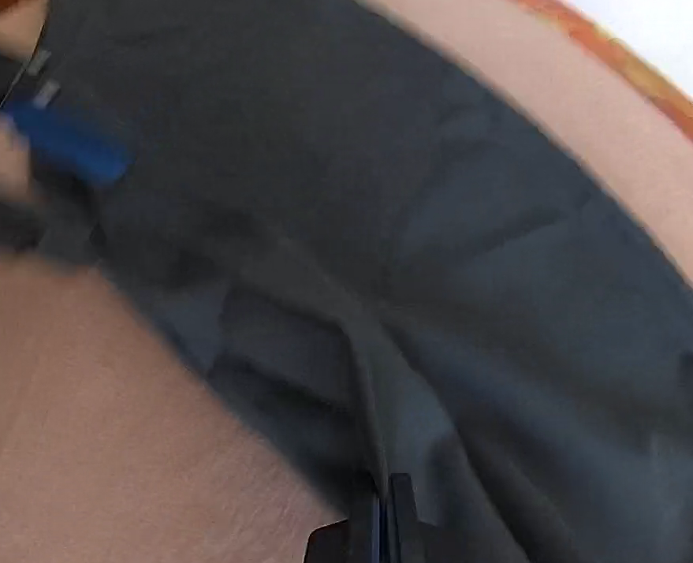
### In this image, is pixel (x=657, y=182) over 20 centimetres away from the camera?
yes

### Depth to pixel (x=635, y=418), please. In centimeters, please. Digits only.
16.5

### Pixel (x=657, y=182) to pixel (x=635, y=418), how far? In centimeters, please. Digits only.
17.0

### between pixel (x=647, y=270) and pixel (x=378, y=43) which is further from camera
pixel (x=378, y=43)

### Pixel (x=117, y=555): less than 21 centimetres from camera?
yes

